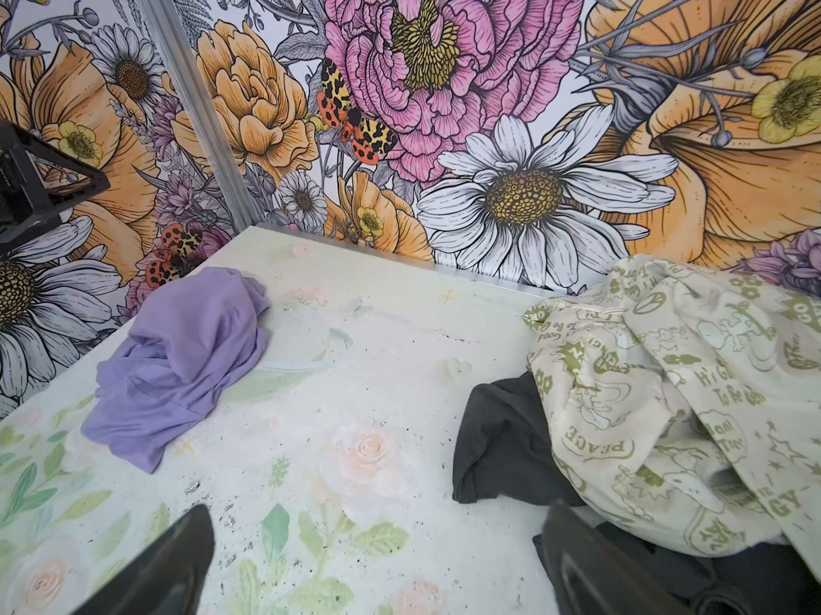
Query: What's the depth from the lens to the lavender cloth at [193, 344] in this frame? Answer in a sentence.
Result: From where the picture was taken, the lavender cloth at [193, 344] is about 49.5 cm away.
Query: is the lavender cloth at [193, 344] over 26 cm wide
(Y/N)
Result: N
